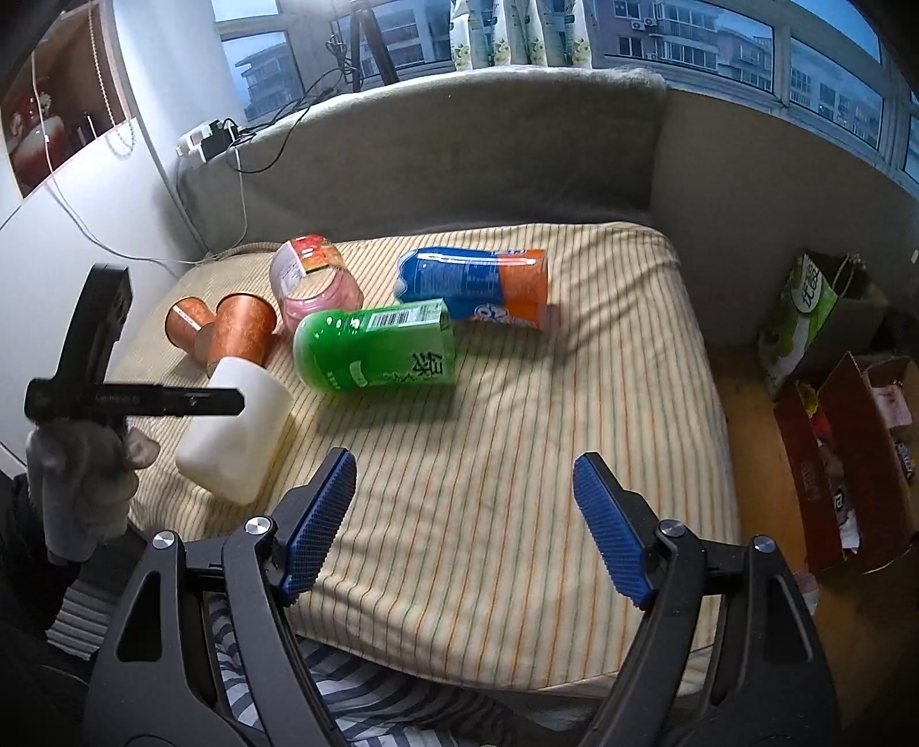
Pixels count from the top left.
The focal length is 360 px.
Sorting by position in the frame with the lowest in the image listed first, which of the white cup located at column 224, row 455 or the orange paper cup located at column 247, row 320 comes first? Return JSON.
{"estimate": "the white cup"}
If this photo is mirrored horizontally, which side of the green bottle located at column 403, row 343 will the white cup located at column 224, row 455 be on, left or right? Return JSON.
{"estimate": "right"}
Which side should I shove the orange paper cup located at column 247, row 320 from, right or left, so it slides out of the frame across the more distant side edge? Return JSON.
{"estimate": "left"}
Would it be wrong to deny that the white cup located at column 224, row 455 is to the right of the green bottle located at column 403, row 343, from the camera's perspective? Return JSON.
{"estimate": "no"}
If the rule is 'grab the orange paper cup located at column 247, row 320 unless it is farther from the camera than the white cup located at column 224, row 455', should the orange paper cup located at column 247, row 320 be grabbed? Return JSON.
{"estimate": "no"}
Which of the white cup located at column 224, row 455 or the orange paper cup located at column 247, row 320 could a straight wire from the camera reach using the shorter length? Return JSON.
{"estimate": "the white cup"}
